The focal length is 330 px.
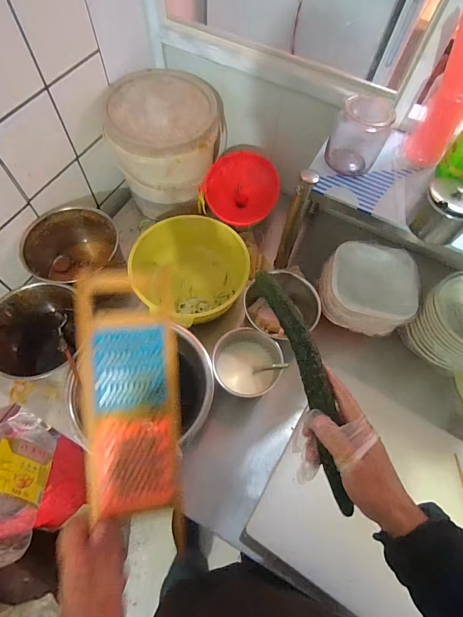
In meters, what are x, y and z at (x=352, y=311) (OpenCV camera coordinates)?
(0.249, 0.007, 0.671)

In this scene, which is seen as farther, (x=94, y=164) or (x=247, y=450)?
(x=94, y=164)

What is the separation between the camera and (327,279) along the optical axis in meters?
0.70

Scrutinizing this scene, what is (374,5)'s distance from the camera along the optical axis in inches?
36.88

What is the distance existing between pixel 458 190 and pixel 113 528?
62.9 centimetres

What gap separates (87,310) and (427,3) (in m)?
0.83

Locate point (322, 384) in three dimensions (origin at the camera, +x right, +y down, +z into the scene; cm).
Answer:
(10.3, 8.6, 36.9)

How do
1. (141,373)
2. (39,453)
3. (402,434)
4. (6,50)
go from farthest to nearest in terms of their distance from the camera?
(39,453) > (402,434) > (6,50) > (141,373)

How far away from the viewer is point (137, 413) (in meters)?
0.37

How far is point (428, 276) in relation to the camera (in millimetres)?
792

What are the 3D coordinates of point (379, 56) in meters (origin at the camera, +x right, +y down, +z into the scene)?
(0.324, -0.552, 0.715)

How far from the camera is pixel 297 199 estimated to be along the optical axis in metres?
0.60

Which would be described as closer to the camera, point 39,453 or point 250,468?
point 250,468

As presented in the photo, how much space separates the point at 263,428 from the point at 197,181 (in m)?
0.57

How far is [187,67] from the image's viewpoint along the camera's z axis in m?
0.76

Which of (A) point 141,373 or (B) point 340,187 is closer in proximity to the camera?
(A) point 141,373

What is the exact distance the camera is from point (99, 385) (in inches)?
13.93

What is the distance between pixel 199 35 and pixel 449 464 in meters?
1.03

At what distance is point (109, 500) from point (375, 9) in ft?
4.39

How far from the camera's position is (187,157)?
27.11 inches

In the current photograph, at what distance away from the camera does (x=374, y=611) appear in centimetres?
52.1

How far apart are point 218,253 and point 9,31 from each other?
52.0cm

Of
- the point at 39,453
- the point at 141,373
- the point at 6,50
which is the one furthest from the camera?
the point at 39,453
